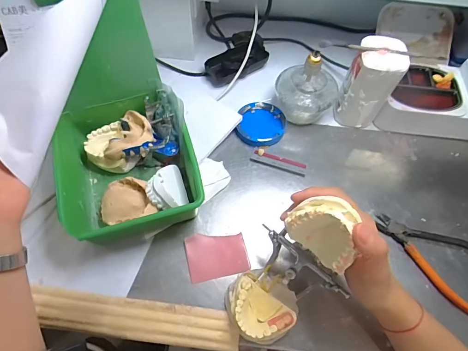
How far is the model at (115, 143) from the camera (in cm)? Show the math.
Edges: (89, 160), (151, 125)
Actual size ≈ 9.8 cm
Size in pixels = √((151 − 89)² + (160 − 125)²) = 71 px
Focal length ≈ 320 px
Depth = focal length × actual size ÷ size in pixels = 320 × 9.8 ÷ 71 = 44.2 cm
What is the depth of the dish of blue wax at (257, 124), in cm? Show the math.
Edges: (235, 128), (285, 128)
Actual size ≈ 7.8 cm
Size in pixels = 285 − 235 = 50 px
Depth = focal length × actual size ÷ size in pixels = 320 × 7.8 ÷ 50 = 49.9 cm
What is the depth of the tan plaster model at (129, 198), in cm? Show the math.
Edges: (102, 221), (155, 206)
Actual size ≈ 7.2 cm
Size in pixels = √((155 − 102)² + (221 − 206)²) = 55 px
Depth = focal length × actual size ÷ size in pixels = 320 × 7.2 ÷ 55 = 41.9 cm
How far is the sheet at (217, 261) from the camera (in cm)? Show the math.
Edges: (186, 260), (245, 246)
Actual size ≈ 7.6 cm
Size in pixels = √((245 − 186)² + (260 − 246)²) = 61 px
Depth = focal length × actual size ÷ size in pixels = 320 × 7.6 ÷ 61 = 39.9 cm
